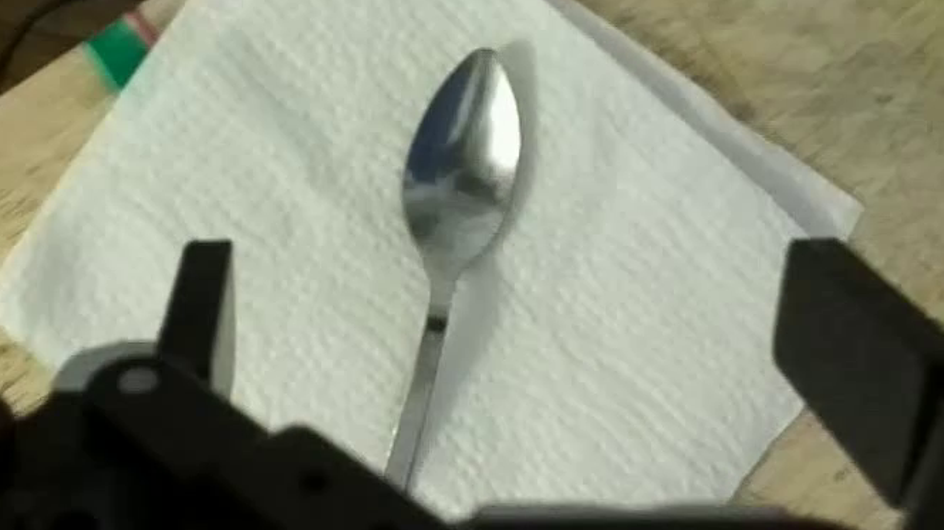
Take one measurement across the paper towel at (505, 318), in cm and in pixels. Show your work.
Physical size ~ 17.6 cm
Edges: (142, 65), (738, 480)
Size in the image = sqrt((738 - 142)**2 + (480 - 65)**2) = 726 px
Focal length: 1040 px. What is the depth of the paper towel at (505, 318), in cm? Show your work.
Depth = focal length * physical size / size in the image = 1040 * 17.6 / 726 = 25.2 cm
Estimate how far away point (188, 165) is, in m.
0.249
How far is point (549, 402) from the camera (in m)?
0.252
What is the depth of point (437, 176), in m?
0.253
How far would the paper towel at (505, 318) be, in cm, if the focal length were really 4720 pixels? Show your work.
Depth = focal length * physical size / size in the image = 4720 * 17.6 / 726 = 114.4 cm
